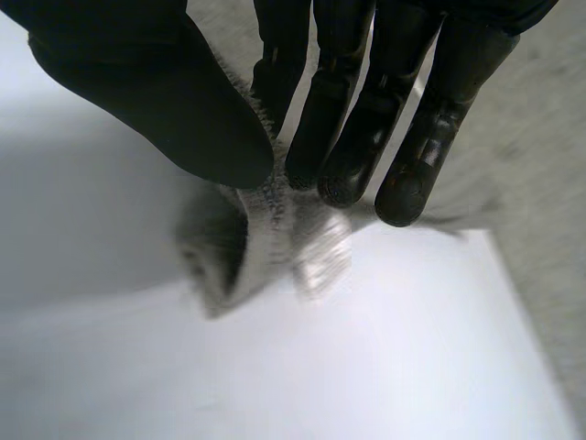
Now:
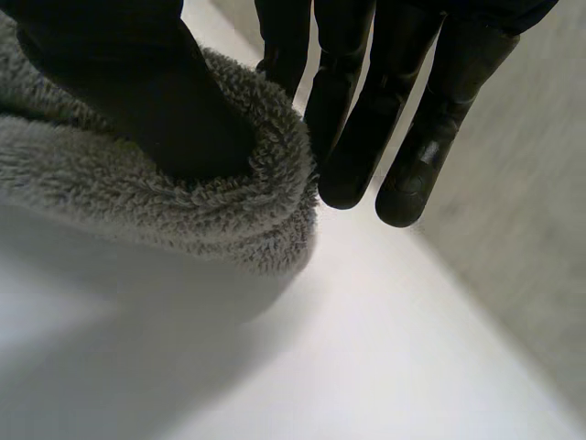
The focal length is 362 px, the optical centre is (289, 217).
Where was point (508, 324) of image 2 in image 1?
[529, 283]
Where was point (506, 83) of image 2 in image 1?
out of view
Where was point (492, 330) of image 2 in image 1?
[510, 284]
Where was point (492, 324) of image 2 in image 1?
[512, 279]
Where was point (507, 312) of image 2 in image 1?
[534, 270]
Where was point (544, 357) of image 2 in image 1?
[555, 324]
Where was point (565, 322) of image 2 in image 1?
out of view
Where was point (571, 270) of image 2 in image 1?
out of view
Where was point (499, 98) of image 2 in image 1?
out of view
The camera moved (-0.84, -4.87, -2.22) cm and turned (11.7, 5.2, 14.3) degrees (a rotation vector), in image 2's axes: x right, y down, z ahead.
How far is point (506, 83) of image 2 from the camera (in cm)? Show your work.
Match in image 1: out of view, so can't triangulate
Depth ≈ 54.4 cm
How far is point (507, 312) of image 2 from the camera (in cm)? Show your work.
Match in image 1: (534, 270)
Lens distortion: small
With the camera's turn undone = (534, 270) rotated by (-11.7, -5.2, -14.3) degrees = (510, 284)
Parallax in y = 284 - 312 = -28 px
Pixels from centre = 284 - 217 = 67 px
Depth = (focal length * move down - pixels from centre * move ahead) / parallax = (362 * (-4.87) - 67 * (-2.22)) / (-28) = (-1762.94 - (-148.74)) / (-28) = -1614.2 / (-28) = 57.6 cm
